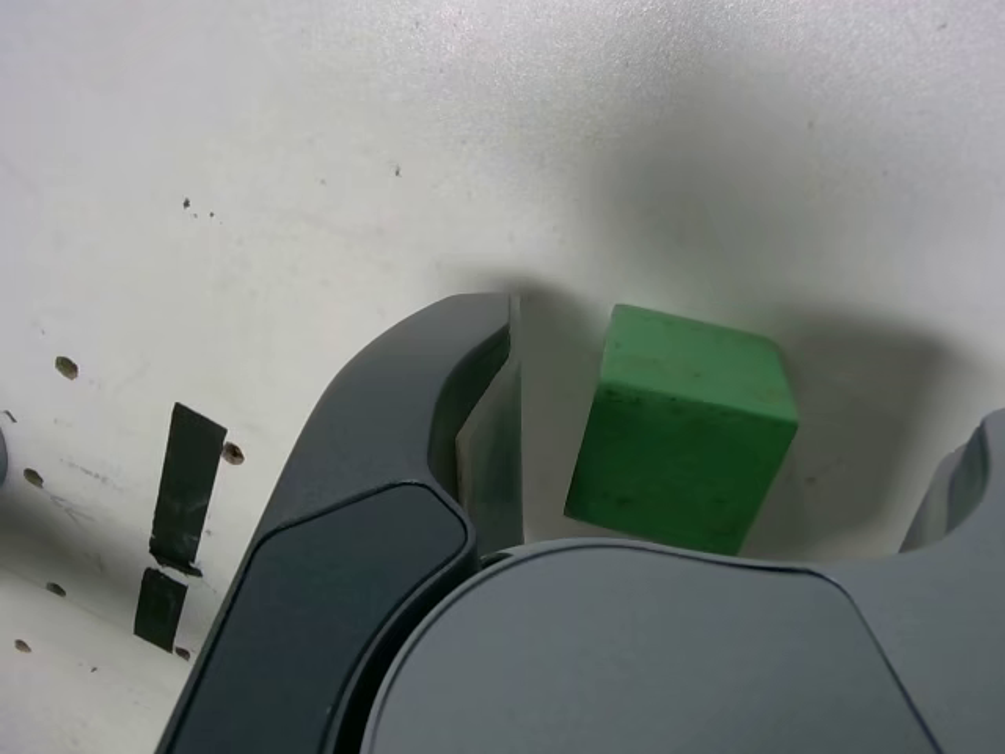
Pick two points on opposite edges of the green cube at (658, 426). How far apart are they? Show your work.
Real size ≈ 3.8 cm
Edges: (591, 410), (784, 456)
Size in the image = √((784 − 591)² + (456 − 410)²) = 198 px
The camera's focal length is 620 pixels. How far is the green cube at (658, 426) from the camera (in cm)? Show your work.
Depth = focal length × real size / size in the image = 620 × 3.8 / 198 = 11.9 cm
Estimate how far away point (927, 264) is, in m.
0.136
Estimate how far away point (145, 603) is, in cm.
27.7
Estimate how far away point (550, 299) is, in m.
0.160
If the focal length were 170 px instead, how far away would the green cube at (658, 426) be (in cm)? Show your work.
Depth = focal length × real size / size in the image = 170 × 3.8 / 198 = 3.3 cm
